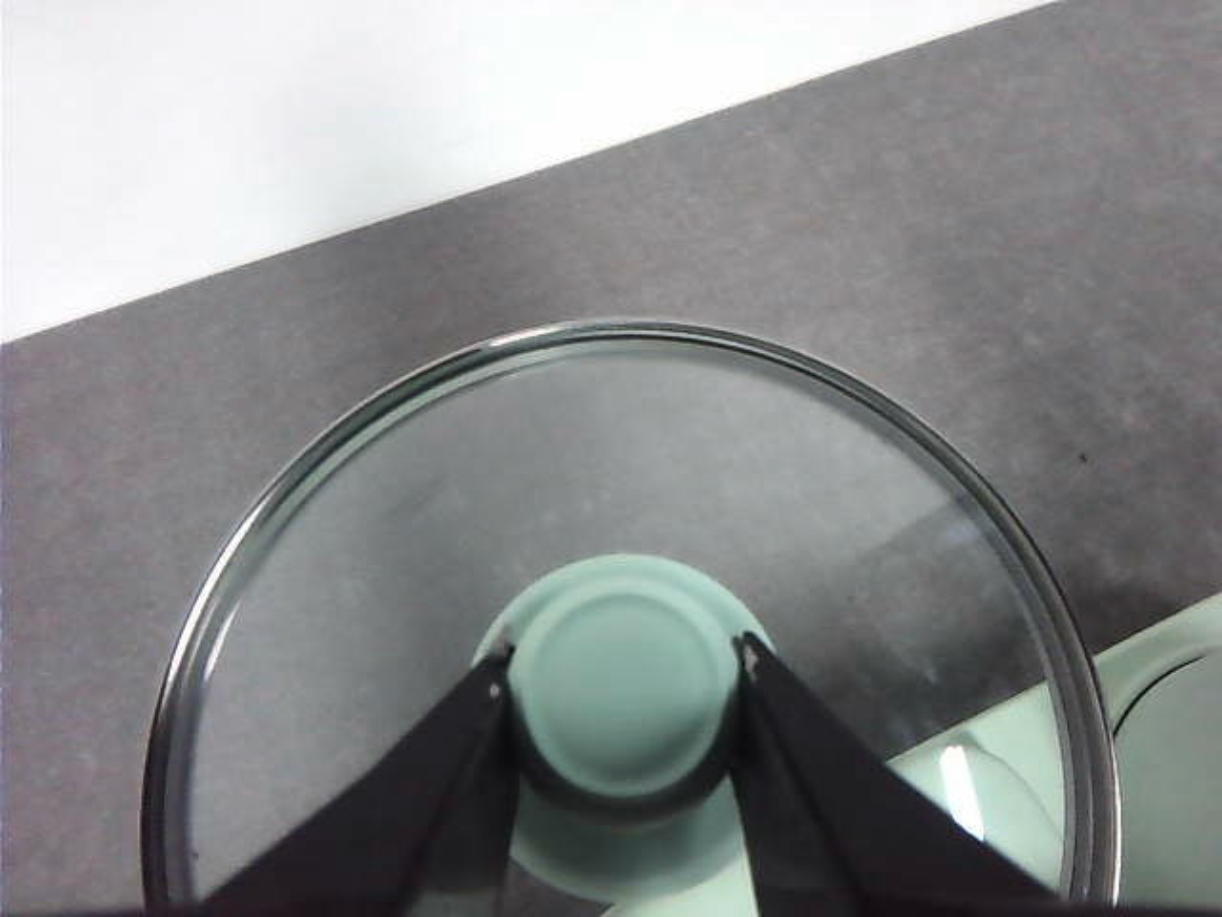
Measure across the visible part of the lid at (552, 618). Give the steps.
Real size ≈ 15.8 cm
Endpoints: (184, 631), (1062, 602)
Apparent size = sqrt((1062 - 184)^2 + (631 - 602)^2) = 878 px
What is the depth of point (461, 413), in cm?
17.5
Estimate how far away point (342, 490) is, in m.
0.167
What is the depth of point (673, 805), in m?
0.100
